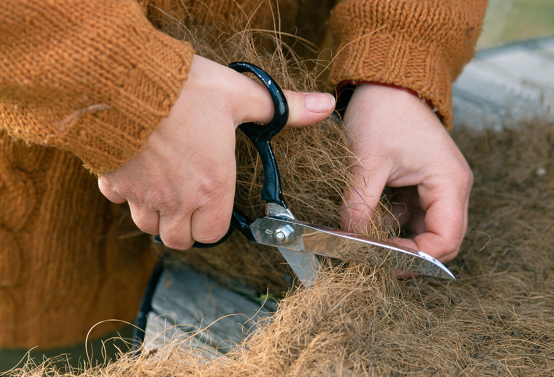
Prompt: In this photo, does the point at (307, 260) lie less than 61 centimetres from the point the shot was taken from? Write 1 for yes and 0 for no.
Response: 1

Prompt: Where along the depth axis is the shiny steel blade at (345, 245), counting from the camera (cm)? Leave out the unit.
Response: 33.3

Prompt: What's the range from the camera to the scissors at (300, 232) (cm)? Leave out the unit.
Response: 34.5

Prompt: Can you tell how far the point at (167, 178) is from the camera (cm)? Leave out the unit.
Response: 32.3

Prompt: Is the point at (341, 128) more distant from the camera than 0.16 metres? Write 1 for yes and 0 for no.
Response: 1

